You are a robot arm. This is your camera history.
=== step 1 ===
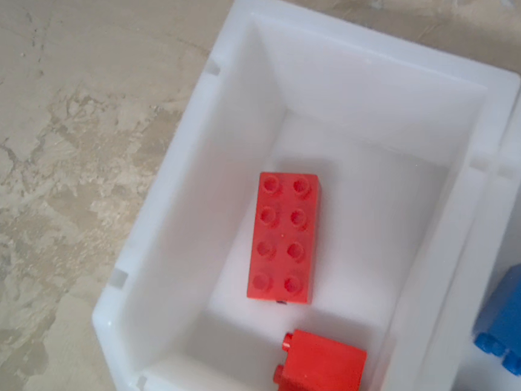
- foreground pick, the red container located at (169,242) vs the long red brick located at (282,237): red container
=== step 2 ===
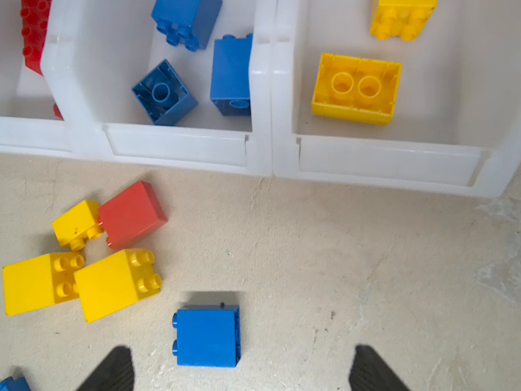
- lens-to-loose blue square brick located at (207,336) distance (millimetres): 213
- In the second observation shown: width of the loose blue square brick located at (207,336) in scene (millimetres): 41
